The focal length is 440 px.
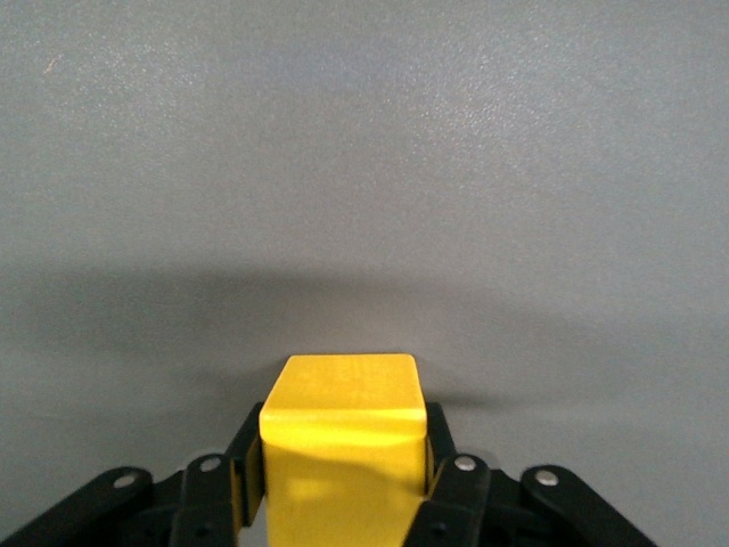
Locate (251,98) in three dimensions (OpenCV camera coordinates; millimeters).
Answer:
(-43, -65, 162)

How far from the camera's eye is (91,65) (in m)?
0.158

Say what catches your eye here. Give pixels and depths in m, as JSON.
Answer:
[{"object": "block", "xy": [342, 440], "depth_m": 0.126}]

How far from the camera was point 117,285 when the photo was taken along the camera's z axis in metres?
0.169

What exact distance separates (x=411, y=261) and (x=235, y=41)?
10.4 centimetres

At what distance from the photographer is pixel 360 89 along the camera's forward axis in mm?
163

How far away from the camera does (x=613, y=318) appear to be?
0.591 feet

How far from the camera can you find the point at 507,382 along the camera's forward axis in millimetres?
182

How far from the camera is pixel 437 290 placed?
0.175 m

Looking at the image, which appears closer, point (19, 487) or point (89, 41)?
point (89, 41)

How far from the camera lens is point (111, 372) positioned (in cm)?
17.4

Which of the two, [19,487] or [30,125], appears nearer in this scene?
[30,125]

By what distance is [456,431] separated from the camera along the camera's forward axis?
0.184m

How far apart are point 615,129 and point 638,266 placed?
55mm

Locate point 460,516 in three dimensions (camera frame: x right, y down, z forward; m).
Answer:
(0.019, 0.049, 0.088)

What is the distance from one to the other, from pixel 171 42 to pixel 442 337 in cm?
15.0

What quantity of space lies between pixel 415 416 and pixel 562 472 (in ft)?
0.131
